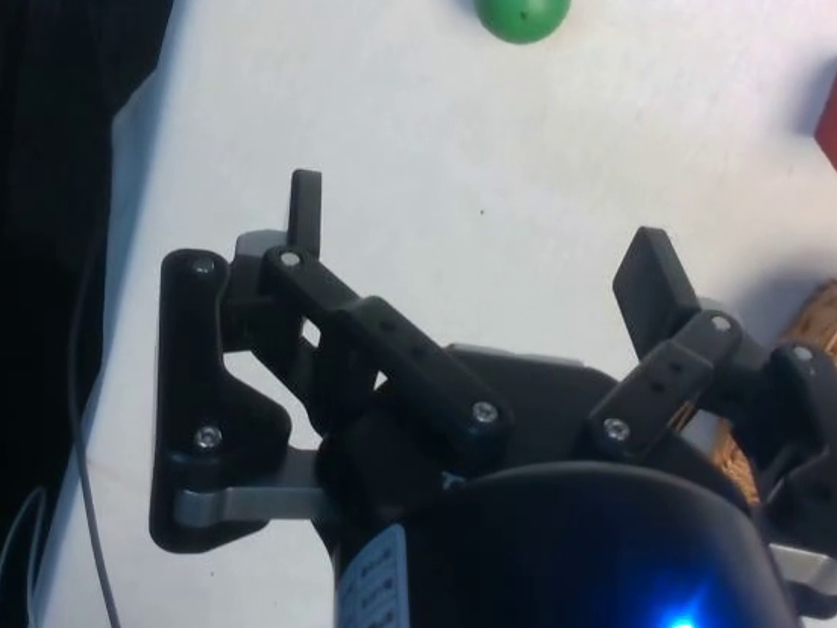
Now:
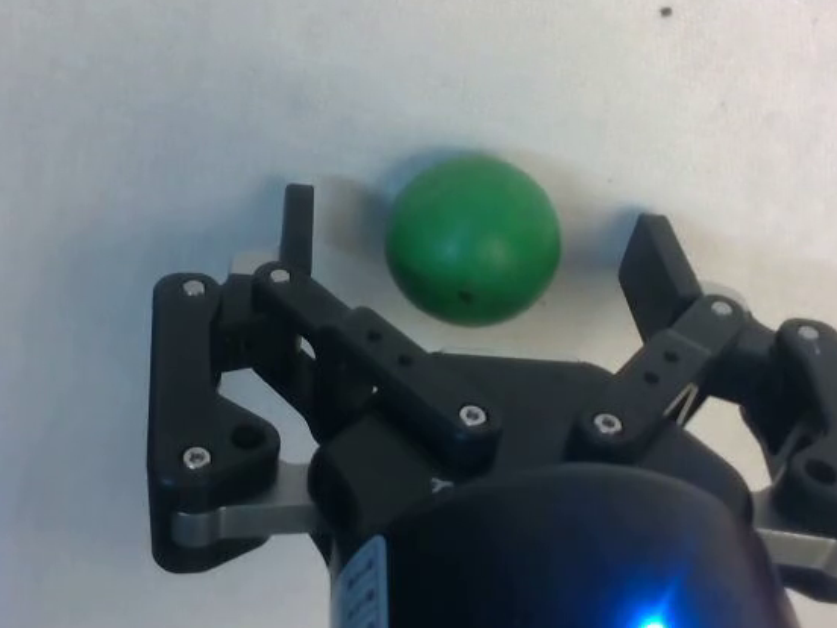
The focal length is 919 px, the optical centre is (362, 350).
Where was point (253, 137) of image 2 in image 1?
out of view
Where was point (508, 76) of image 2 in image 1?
out of view
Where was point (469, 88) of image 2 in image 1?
out of view
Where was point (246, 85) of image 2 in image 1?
out of view
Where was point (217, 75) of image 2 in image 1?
out of view
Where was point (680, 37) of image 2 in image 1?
out of view
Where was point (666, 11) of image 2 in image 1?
out of view
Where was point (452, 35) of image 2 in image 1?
out of view
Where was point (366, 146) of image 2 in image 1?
out of view
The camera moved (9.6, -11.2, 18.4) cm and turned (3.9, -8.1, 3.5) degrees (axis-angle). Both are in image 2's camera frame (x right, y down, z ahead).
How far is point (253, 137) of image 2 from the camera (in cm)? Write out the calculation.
Match in image 1: out of view, so can't triangulate
Depth by eye: about 24.3 cm
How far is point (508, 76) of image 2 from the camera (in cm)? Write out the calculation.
Match in image 1: out of view, so can't triangulate
Depth by eye: about 22.9 cm
